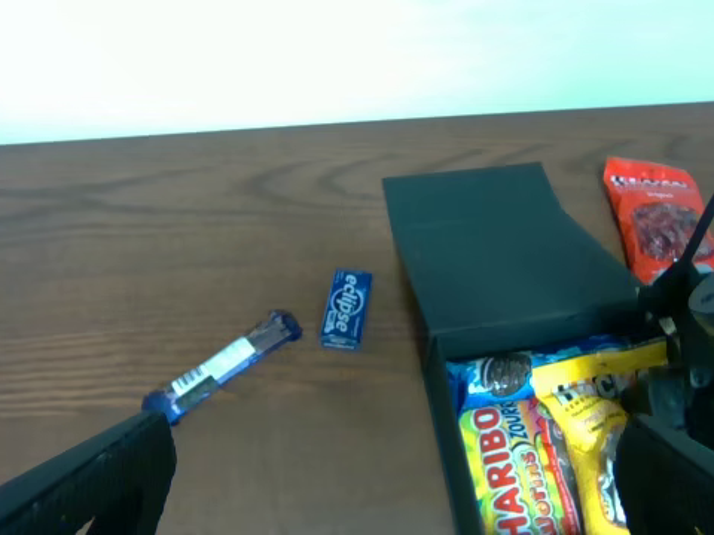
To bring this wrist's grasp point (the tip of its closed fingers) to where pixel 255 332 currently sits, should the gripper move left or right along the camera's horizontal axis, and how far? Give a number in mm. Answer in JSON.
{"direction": "left", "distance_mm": 98}

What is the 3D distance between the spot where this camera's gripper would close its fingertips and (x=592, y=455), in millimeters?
323

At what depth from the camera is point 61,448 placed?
0.425m

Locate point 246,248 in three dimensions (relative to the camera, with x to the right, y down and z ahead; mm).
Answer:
(-118, -20, 530)

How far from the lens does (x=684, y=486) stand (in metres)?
0.069

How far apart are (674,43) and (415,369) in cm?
55.3

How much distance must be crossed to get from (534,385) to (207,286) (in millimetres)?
331

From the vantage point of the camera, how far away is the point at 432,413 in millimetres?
428

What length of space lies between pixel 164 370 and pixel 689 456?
0.456 metres

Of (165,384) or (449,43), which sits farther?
(449,43)

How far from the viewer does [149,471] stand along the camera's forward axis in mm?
91

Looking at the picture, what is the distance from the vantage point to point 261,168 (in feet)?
1.941

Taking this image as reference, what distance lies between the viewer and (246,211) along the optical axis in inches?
21.92

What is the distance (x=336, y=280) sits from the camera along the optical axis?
1.575ft

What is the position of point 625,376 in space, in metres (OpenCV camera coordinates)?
(0.213, 0.087, 0.368)

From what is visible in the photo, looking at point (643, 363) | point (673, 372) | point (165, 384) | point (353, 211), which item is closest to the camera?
point (673, 372)

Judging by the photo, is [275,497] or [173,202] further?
[173,202]

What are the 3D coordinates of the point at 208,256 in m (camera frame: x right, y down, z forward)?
(-0.156, -0.012, 0.526)

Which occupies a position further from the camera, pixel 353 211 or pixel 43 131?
pixel 43 131

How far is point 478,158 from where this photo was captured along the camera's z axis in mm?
594

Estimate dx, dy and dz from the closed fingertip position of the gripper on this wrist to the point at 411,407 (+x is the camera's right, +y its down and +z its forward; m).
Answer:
(0.043, 0.092, 0.337)

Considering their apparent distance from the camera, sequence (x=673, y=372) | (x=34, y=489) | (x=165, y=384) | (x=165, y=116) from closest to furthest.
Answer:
(x=34, y=489) → (x=673, y=372) → (x=165, y=384) → (x=165, y=116)

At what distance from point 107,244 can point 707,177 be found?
0.711 m

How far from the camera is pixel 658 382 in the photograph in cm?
28.3

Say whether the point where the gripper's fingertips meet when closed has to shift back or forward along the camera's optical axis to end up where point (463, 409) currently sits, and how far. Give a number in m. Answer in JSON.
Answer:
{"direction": "forward", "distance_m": 0.302}

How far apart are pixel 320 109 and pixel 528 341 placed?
1.324ft

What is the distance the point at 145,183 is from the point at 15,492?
1.875ft
